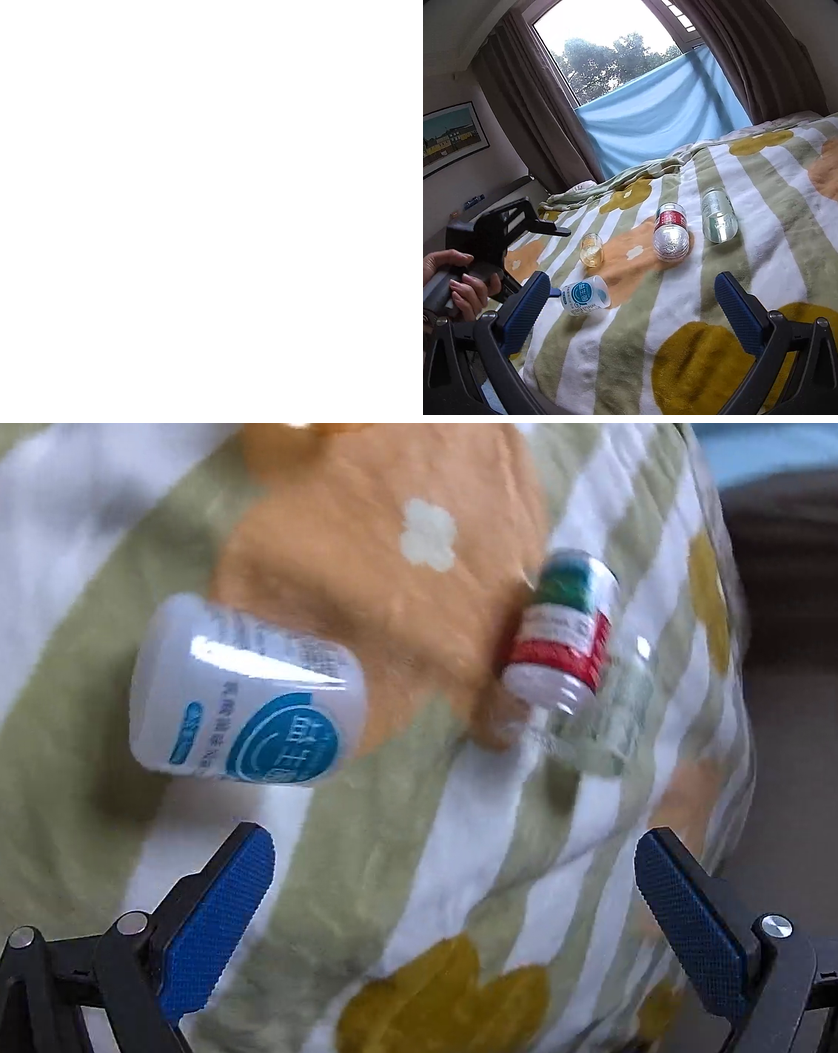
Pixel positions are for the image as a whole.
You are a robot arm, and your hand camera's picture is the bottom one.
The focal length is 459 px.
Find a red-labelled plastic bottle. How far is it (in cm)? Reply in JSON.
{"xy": [562, 634], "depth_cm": 26.4}
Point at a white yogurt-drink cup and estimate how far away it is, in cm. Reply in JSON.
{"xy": [245, 693], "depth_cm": 12.3}
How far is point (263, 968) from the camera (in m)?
0.18
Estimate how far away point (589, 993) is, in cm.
42.5
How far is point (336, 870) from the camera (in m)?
0.21
